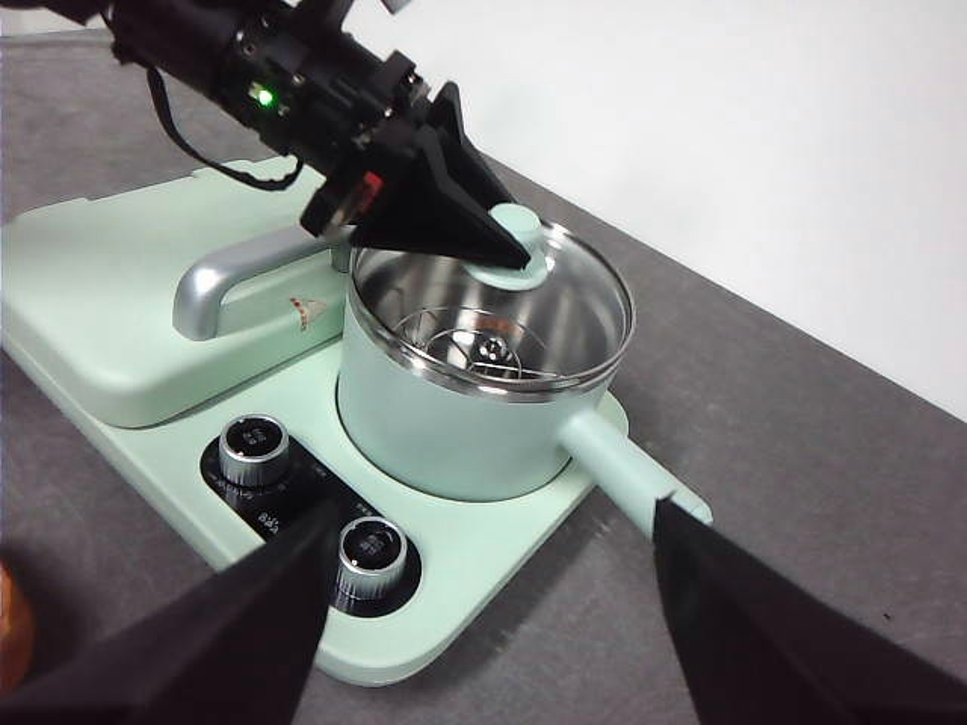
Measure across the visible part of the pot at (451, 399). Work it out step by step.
Physical span ≈ 15.4 cm
Edges: (354, 441), (620, 358)
Span in pixels = √((620 - 354)² + (441 - 358)²) = 279 px
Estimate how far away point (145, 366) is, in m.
0.349
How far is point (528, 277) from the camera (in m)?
0.358
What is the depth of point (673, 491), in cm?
32.5
